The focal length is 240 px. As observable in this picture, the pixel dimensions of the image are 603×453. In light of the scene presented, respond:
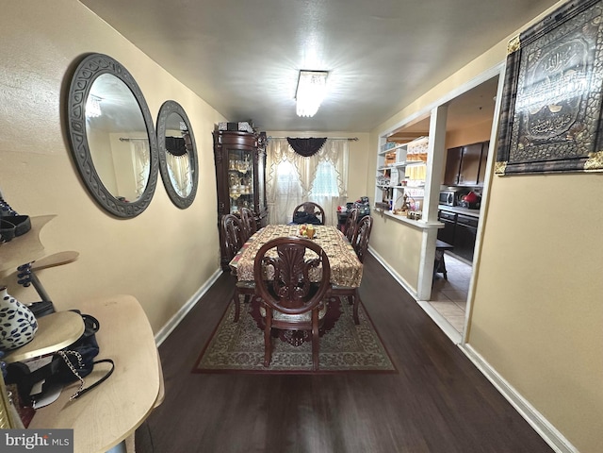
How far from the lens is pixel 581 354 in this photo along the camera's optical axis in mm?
1123

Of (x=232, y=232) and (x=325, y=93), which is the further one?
(x=325, y=93)

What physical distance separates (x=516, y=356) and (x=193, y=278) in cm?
278

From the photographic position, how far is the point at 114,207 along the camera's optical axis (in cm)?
147

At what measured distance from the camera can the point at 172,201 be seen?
2.17m

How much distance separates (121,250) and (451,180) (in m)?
5.24

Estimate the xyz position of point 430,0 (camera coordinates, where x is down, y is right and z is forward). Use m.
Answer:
(-1.16, 0.66, 1.22)

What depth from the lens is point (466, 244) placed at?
3.96 meters

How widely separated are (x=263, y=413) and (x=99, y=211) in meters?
1.52

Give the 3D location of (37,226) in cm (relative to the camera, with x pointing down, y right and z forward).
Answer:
(0, -80, 72)

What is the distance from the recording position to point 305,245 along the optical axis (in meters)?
1.41

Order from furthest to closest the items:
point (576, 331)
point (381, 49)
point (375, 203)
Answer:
point (375, 203)
point (381, 49)
point (576, 331)

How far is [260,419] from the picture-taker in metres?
1.35

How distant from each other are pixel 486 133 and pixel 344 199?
2531mm

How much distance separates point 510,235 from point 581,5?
1.16m

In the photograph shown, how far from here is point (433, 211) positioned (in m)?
2.56

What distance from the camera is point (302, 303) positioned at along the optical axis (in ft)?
5.28

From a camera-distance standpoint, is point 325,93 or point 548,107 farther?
point 325,93

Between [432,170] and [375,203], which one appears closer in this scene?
[432,170]

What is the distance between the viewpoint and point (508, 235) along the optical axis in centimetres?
154

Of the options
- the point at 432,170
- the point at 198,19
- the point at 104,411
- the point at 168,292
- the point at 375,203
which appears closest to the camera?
the point at 104,411

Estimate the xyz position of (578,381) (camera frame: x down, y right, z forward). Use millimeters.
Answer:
(742, 1325, 1137)

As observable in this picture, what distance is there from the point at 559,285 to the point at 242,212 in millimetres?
2531
